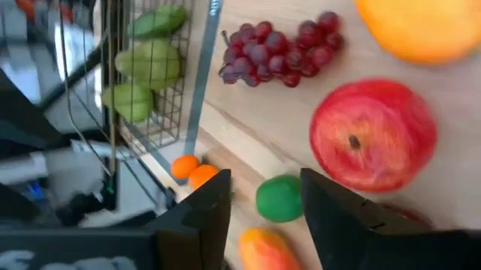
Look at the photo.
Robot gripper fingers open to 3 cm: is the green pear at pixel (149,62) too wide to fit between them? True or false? True.
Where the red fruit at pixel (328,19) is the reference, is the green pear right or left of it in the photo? left
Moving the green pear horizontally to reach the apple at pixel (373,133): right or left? right
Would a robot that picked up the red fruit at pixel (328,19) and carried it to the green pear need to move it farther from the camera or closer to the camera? farther
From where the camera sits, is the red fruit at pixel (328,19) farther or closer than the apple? farther
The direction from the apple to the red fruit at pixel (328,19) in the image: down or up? up
